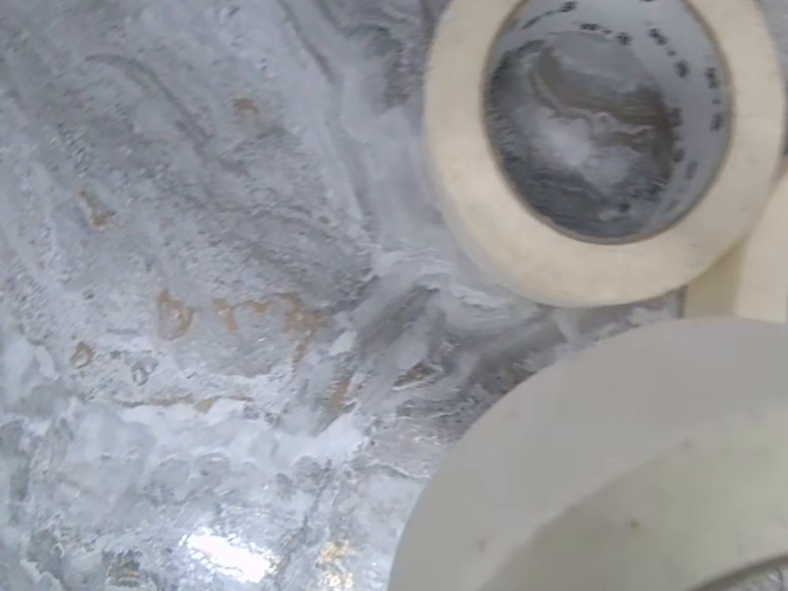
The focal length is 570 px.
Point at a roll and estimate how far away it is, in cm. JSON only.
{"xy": [605, 92], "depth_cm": 21.5}
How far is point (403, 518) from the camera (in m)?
0.211
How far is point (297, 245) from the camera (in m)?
0.206
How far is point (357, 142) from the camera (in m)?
0.207
